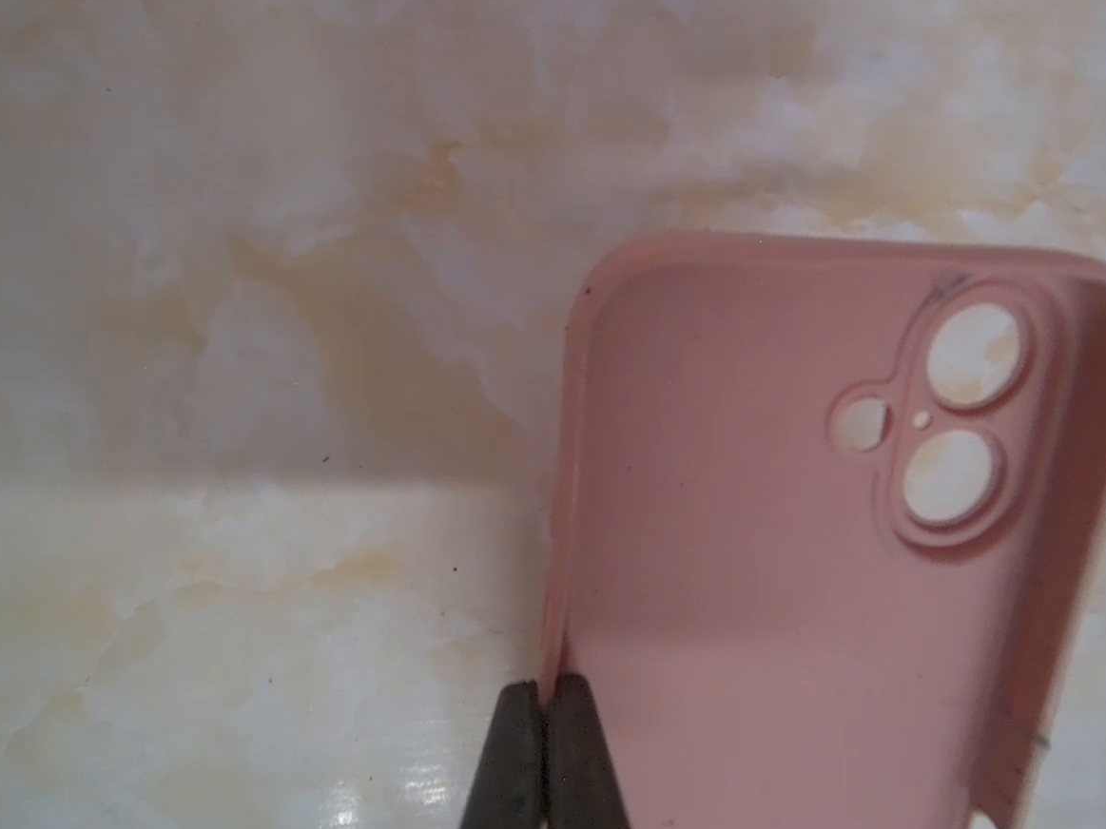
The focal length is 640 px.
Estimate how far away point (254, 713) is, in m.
0.134
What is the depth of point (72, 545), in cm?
12.7
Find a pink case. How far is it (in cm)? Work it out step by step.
Position in the image: (815, 651)
Endpoints: (551, 577), (1071, 619)
Apparent span = √((1071 − 551)² + (619 − 577)²) = 522 px
Physical span ≈ 8.3 cm
Depth = focal length × physical span / apparent span = 640 × 8.3 / 522 = 10.2 cm
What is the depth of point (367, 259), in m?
0.127
